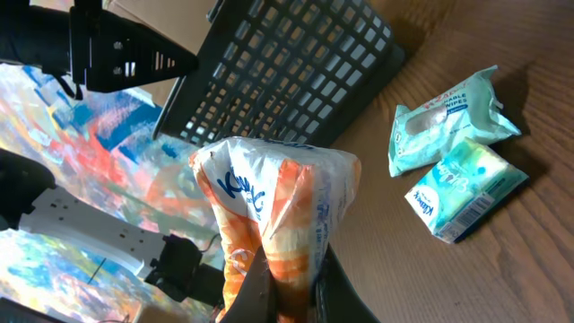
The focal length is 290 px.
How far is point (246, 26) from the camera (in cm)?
41.0
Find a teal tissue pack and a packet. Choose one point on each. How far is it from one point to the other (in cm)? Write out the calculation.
Teal tissue pack: at (471, 179), depth ≈ 21.6 cm
Packet: at (459, 116), depth ≈ 25.1 cm
Difference in the image plane ≈ 5.4 cm
Depth difference = 25.1 - 21.6 = 3.5 cm
Straight-line distance = √(difference in the image plane² + depth difference²) = √(5.4² + 3.5²) = 6.4 cm
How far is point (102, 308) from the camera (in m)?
1.429
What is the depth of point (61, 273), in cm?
130.7
